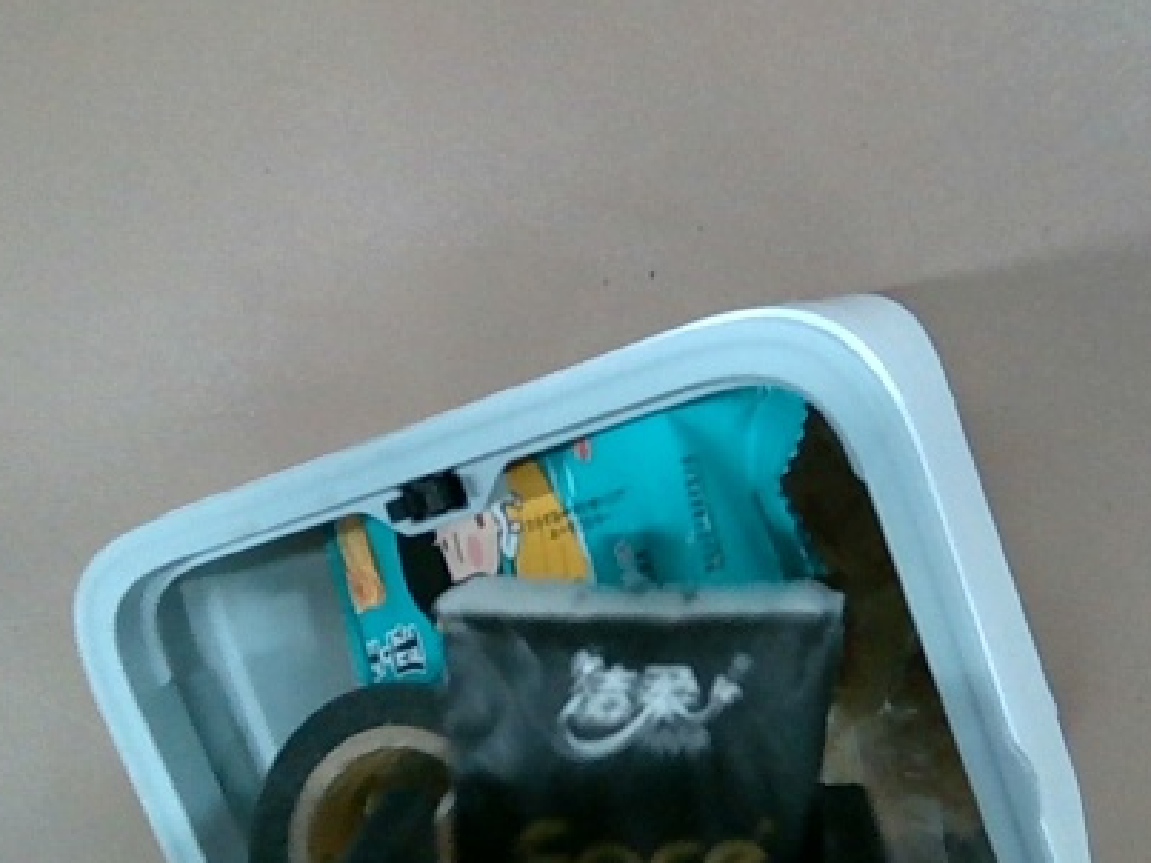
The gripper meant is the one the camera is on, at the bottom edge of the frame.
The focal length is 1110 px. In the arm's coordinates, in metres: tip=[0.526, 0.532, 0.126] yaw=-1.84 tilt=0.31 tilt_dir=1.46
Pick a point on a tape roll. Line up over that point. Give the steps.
Tape roll: pixel (332, 775)
Going straight down, the gripper lands at: (622, 835)
Gap right in the image ≈ -0.063 m
Gap up in the image ≈ -0.008 m (measured parallel to the ground, though from here the point appears above the landing spot)
Image right, in the arm's axes = (cos(yaw), sin(yaw)) = (cos(-1.84), sin(-1.84)) = (-0.266, -0.964)
Image up, in the arm's axes = (-sin(yaw), cos(yaw)) = (0.964, -0.266)
Move = gap right * image right + gap up * image up = -0.063 * (-0.266, -0.964) + (-0.008) * (0.964, -0.266) = (0.009, 0.063) m
New position = tip + move = (0.526, 0.532) + (0.009, 0.063) = (0.535, 0.595) m
Distance to move = sqrt(0.009^2 + 0.063^2) = 0.064 m
Lined up before the move (within 0.02 m)? 0.064 >= 0.02, so no
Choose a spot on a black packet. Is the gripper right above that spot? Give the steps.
Black packet: pixel (638, 747)
Going straight down, the gripper lands at: (622, 835)
Gap right in the image ≈ 0.011 m
Gap up in the image ≈ 0.027 m
Image right, in the arm's axes = (cos(yaw), sin(yaw)) = (cos(-1.84), sin(-1.84)) = (-0.266, -0.964)
Image up, in the arm's axes = (-sin(yaw), cos(yaw)) = (0.964, -0.266)
Move = gap right * image right + gap up * image up = 0.011 * (-0.266, -0.964) + 0.027 * (0.964, -0.266) = (0.023, -0.018) m
New position = tip + move = (0.526, 0.532) + (0.023, -0.018) = (0.549, 0.514) m
Distance to move = sqrt(0.023^2 + (-0.018)^2) = 0.029 m
Lined up (within 0.02 m)? 0.029 >= 0.02, so no
